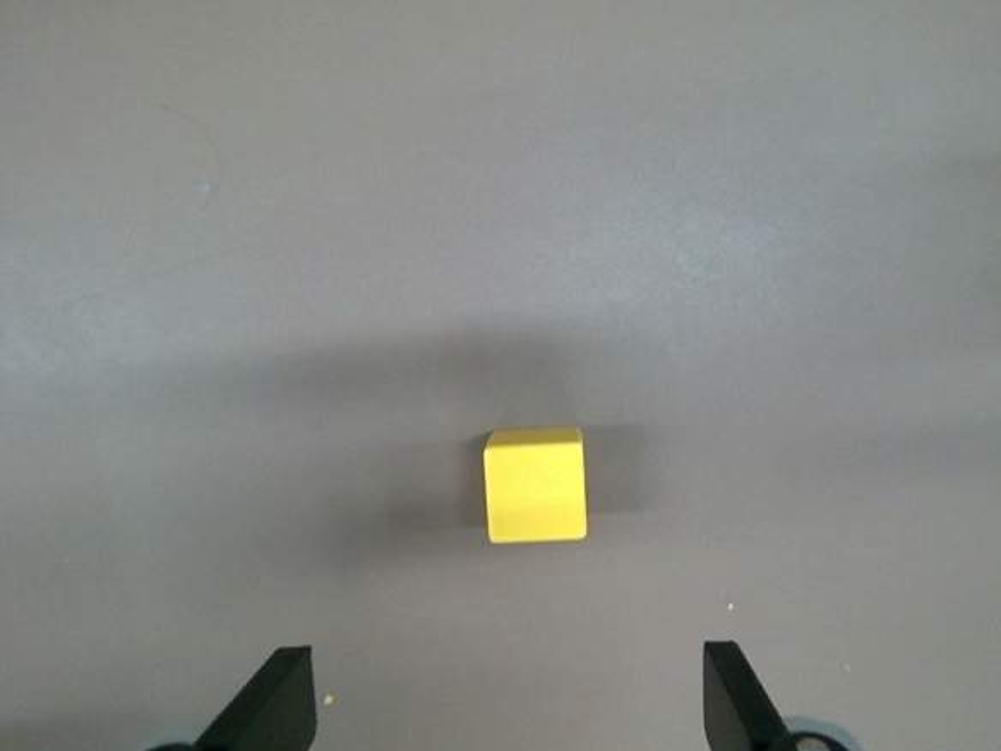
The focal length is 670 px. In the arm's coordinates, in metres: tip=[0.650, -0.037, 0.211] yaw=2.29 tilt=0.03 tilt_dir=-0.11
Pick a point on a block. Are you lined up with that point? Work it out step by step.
Block: at (535, 484)
Going straight down, the gripper lands at: (534, 489)
Error right in the image: about 0.001 m
Error up in the image: about 0.002 m
Image right, in the arm's axes = (cos(yaw), sin(yaw)) = (cos(2.29), sin(2.29)) = (-0.659, 0.752)
Image up, in the arm's axes = (-sin(yaw), cos(yaw)) = (-0.752, -0.659)
Move = error right * image right + error up * image up = 0.001 * (-0.659, 0.752) + 0.002 * (-0.752, -0.659) = (-0.002, -0.001) m
New position = tip + move = (0.650, -0.037) + (-0.002, -0.001) = (0.648, -0.038) m
Length of the move = sqrt((-0.002)^2 + (-0.001)^2) = 0.002 m
Lined up (within 0.02 m)? 0.002 < 0.02, so yes
